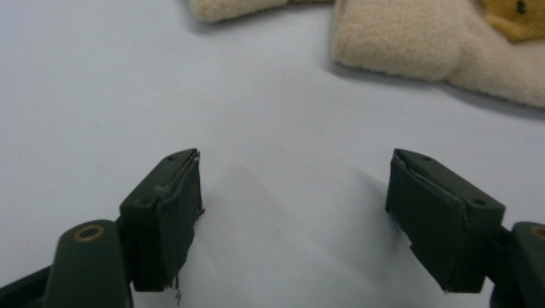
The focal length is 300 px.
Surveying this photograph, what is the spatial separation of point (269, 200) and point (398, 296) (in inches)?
2.15

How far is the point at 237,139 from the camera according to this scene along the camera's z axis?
0.127 metres

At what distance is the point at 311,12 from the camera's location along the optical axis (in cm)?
16.8

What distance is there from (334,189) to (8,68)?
0.168m

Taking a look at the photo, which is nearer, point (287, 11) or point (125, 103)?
point (125, 103)

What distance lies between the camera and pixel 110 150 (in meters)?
0.123

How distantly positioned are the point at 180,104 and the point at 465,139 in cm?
12.9

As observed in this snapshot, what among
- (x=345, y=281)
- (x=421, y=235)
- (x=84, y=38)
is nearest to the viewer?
(x=421, y=235)

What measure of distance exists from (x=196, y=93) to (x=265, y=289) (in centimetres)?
9.0

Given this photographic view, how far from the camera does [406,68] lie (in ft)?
0.441

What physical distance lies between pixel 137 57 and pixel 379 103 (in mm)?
123

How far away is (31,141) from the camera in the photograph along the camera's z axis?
12.4 cm

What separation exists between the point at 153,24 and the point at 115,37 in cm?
2.1

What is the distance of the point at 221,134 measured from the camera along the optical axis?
128 millimetres

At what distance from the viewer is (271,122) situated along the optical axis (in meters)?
0.131

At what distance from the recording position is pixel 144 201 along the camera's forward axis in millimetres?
65

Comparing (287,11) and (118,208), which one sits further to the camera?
(287,11)

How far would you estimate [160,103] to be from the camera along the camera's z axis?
0.135 m

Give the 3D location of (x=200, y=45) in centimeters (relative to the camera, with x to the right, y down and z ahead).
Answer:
(-3.8, -5.7, 15.4)

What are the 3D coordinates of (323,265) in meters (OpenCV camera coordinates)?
(0.018, 0.039, 0.103)

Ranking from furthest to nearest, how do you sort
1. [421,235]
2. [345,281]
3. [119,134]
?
1. [119,134]
2. [345,281]
3. [421,235]

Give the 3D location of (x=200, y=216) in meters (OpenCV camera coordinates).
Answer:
(-0.027, 0.024, 0.110)

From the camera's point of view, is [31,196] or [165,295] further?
[31,196]
